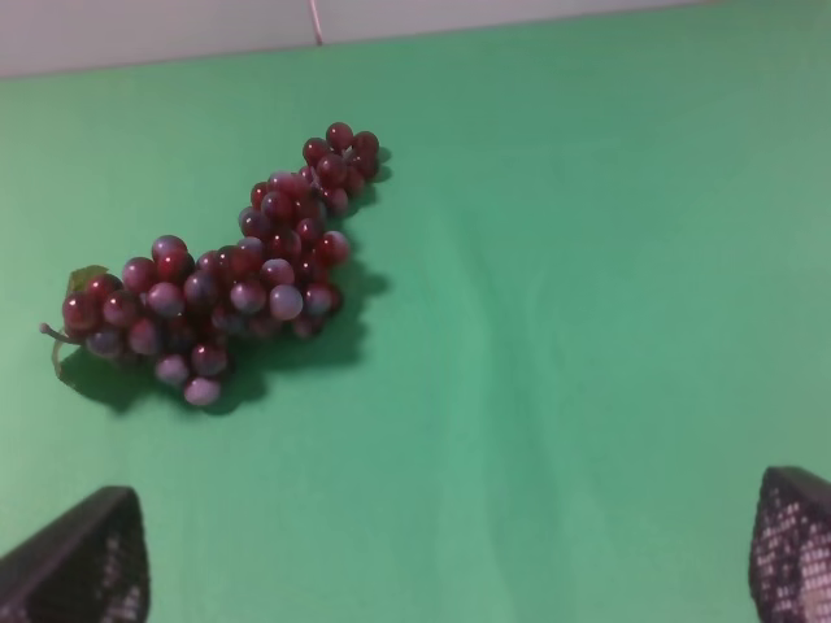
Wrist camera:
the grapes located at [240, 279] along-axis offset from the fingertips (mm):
288
